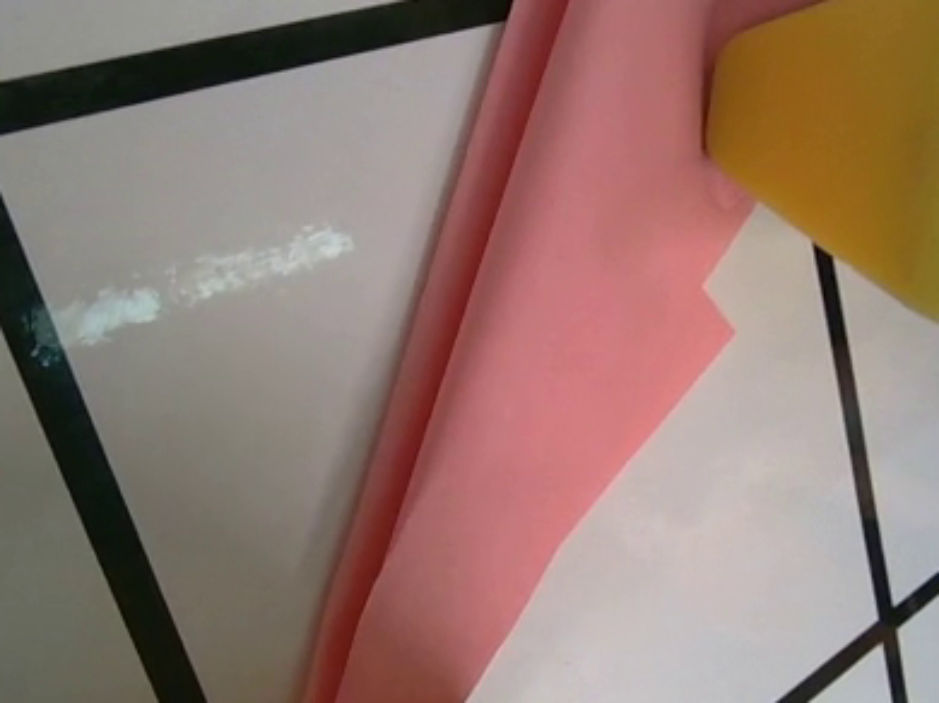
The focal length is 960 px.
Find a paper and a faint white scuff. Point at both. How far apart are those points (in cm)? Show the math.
Paper: pixel (588, 323), depth ~ 10.9 cm
Faint white scuff: pixel (191, 285), depth ~ 8.5 cm
Gap in the image plane ~ 3.9 cm
Depth gap = 10.9 - 8.5 = 2.4 cm
Total distance = sqrt(gap in the image plane**2 + depth gap**2) = sqrt(3.9**2 + 2.4**2) = 4.6 cm
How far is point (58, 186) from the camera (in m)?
0.079
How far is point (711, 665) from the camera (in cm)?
12.7
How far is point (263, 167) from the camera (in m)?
0.088
